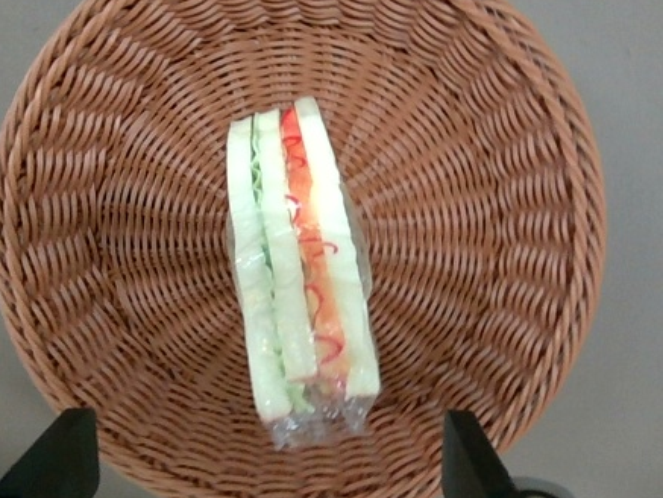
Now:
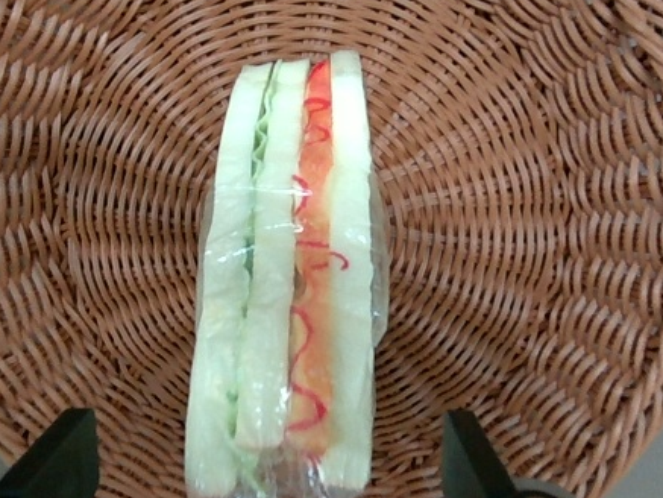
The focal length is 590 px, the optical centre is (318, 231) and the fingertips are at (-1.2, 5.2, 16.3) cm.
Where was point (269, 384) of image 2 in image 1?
[301, 335]
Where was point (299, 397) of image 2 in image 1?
[323, 341]
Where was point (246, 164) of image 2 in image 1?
[250, 194]
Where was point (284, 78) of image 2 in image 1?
[263, 126]
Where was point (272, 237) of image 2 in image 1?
[280, 241]
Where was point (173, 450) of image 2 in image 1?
[230, 430]
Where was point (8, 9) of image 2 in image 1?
[50, 115]
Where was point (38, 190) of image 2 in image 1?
[87, 246]
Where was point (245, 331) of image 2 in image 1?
[276, 305]
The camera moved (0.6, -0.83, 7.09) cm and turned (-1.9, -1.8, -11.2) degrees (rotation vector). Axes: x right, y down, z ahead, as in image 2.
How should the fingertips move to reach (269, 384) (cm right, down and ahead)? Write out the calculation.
Match in image 1: (301, 335)
Lens distortion: small
With the camera's turn undone = (301, 335) rotated by (1.9, 1.8, 11.2) degrees = (302, 312)
Shift in y = 312 - 384 = -72 px
Pixels from centre = 312 - 231 = 81 px
Depth = (focal length * move down - pixels from centre * move ahead) / shift = (590 * (-0.83) - 81 * 7.09) / (-72) = (-489.7 - 574.29) / (-72) = -1063.99 / (-72) = 14.8 cm
Right of the camera = (x - centre x) * depth / focal length = (269 - 318) * 14.8 / 590 = -1.2 cm
Down from the camera = (y - centre y) * depth / focal length = (384 - 231) * 14.8 / 590 = 3.8 cm
From the fingertips = (right, down, depth) - fingertips = (-1.2, 3.8, 14.8) - (-1.2, 5.2, 16.3) = (0.0, -1.4, -1.5) cm
Between the fingers? maybe
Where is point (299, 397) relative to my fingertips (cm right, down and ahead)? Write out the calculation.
Match in image 1: (323, 341)
Lens distortion: small
With the camera's turn undone = (323, 341) rotated by (1.9, 1.8, 11.2) degrees = (322, 322)
Shift in y = 322 - 397 = -75 px
Pixels from centre = 322 - 231 = 91 px
Depth = (focal length * move down - pixels from centre * move ahead) / shift = (590 * (-0.83) - 91 * 7.09) / (-75) = (-489.7 - 645.19) / (-75) = -1134.89 / (-75) = 15.1 cm
Right of the camera = (x - centre x) * depth / focal length = (299 - 318) * 15.1 / 590 = -0.5 cm
Down from the camera = (y - centre y) * depth / focal length = (397 - 231) * 15.1 / 590 = 4.2 cm
From the fingertips = (right, down, depth) - fingertips = (-0.5, 4.2, 15.1) - (-1.2, 5.2, 16.3) = (0.7, -1.0, -1.2) cm
Between the fingers? maybe
